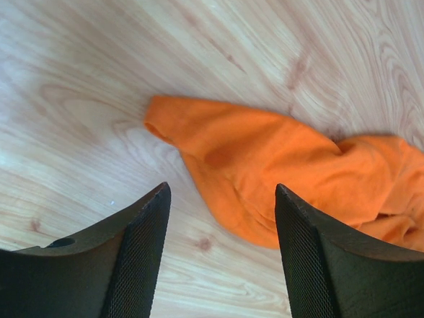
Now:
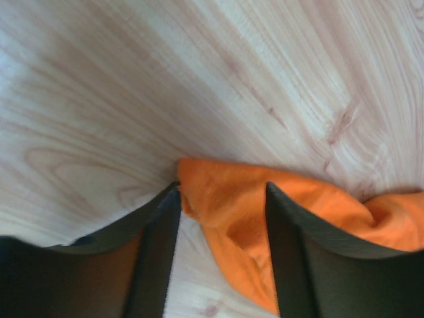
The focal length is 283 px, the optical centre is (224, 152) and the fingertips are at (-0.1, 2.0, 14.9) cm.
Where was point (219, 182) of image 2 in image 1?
[190, 115]
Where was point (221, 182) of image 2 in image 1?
[192, 115]
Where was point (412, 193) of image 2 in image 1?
[383, 137]
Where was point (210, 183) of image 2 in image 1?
[183, 116]
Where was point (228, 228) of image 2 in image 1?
[205, 156]
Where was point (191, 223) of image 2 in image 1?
[169, 148]
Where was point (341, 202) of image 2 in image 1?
[307, 135]
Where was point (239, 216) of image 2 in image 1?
[213, 145]
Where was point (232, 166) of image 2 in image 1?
[199, 103]
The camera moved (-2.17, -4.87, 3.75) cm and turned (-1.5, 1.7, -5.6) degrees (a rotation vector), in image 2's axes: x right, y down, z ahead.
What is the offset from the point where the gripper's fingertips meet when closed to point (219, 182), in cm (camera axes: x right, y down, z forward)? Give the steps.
Match in image 1: (190, 115)
Lens distortion: small
Corrected for the turn = (190, 115) rotated by (1.5, -1.7, 5.6) degrees = (185, 104)
Disparity in y = 104 - 182 = -78 px
Pixels from centre = 104 - 152 = -48 px
Depth = (focal length * move down - pixels from centre * move ahead) / disparity = (283 * (-4.87) - (-48) * 3.75) / (-78) = (-1378.21 - (-180)) / (-78) = -1198.21 / (-78) = 15.4 cm
Right of the camera = (x - centre x) * depth / focal length = (219 - 224) * 15.4 / 283 = -0.3 cm
Down from the camera = (y - centre y) * depth / focal length = (182 - 152) * 15.4 / 283 = 1.6 cm
Offset = (right, down, depth) - fingertips = (-0.3, 1.6, 15.4) - (-0.1, 2.0, 14.9) = (-0.2, -0.4, 0.5) cm
Between the fingers? maybe
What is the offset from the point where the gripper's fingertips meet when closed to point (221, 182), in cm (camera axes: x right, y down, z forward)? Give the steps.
Match in image 1: (192, 115)
Lens distortion: small
Corrected for the turn = (192, 115) rotated by (1.5, -1.7, 5.6) degrees = (187, 104)
Disparity in y = 104 - 182 = -78 px
Pixels from centre = 104 - 152 = -48 px
Depth = (focal length * move down - pixels from centre * move ahead) / disparity = (283 * (-4.87) - (-48) * 3.75) / (-78) = (-1378.21 - (-180)) / (-78) = -1198.21 / (-78) = 15.4 cm
Right of the camera = (x - centre x) * depth / focal length = (221 - 224) * 15.4 / 283 = -0.2 cm
Down from the camera = (y - centre y) * depth / focal length = (182 - 152) * 15.4 / 283 = 1.6 cm
Offset = (right, down, depth) - fingertips = (-0.2, 1.6, 15.4) - (-0.1, 2.0, 14.9) = (-0.1, -0.4, 0.5) cm
Between the fingers? maybe
